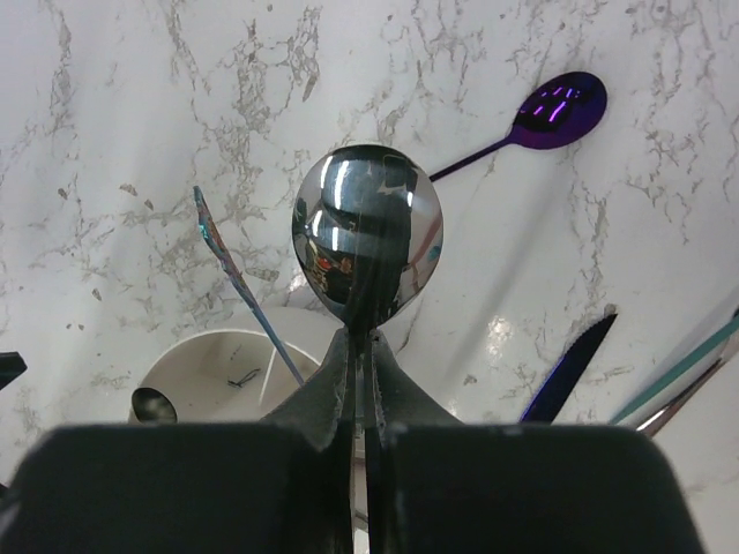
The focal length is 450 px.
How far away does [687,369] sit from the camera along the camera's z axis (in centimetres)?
28.4

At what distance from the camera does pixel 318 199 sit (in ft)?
0.397

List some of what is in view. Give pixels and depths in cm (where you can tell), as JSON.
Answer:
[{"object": "thin iridescent handle", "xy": [237, 283]}, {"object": "silver spoon", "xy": [367, 245], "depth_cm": 11.9}, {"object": "purple spoon", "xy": [562, 104], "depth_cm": 25.9}]

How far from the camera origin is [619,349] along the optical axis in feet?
0.960

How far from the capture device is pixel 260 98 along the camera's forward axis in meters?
0.319

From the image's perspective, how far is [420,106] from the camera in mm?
298

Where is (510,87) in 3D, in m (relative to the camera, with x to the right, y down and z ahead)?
(0.091, -0.122, 0.286)

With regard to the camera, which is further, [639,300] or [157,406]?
[639,300]

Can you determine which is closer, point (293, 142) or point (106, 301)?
point (293, 142)

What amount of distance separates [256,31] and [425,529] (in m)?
0.351

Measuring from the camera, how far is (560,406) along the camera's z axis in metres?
0.302

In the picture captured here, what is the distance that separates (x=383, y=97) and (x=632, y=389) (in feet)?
0.833

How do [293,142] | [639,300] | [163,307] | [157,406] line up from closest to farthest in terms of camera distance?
[157,406]
[639,300]
[293,142]
[163,307]

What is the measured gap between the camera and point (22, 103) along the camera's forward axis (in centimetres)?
35.9

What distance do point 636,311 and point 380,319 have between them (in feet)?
0.758

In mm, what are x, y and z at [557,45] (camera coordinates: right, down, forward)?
(118, -144, 278)

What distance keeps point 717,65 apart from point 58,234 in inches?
18.89

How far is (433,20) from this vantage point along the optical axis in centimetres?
29.0
